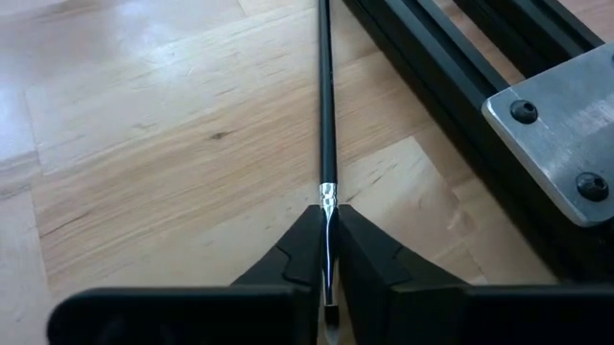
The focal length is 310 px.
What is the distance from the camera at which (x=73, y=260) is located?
4.26 inches

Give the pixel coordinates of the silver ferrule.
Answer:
[327, 197]

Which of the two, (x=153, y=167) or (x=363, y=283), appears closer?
(x=363, y=283)

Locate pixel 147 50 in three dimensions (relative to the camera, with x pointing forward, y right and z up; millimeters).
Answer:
(145, -74, 57)

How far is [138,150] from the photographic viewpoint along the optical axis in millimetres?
126

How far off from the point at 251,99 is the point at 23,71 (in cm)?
10.3

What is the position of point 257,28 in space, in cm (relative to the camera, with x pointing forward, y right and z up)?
(15.3, -2.4, 7.1)

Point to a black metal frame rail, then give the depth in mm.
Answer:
[451,86], 117 mm

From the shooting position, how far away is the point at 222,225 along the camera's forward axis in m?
0.115

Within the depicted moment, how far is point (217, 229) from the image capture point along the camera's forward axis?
0.376 ft

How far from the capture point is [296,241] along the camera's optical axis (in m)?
0.077

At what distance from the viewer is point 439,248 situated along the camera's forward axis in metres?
0.111

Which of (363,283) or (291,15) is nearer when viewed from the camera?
(363,283)

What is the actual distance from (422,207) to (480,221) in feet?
0.070

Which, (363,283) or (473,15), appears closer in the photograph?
(363,283)

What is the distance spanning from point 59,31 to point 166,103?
0.226ft

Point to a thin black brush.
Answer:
(324, 105)

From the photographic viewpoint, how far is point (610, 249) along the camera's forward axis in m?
0.088

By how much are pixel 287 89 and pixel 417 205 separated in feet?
0.243

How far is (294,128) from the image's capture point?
0.132m
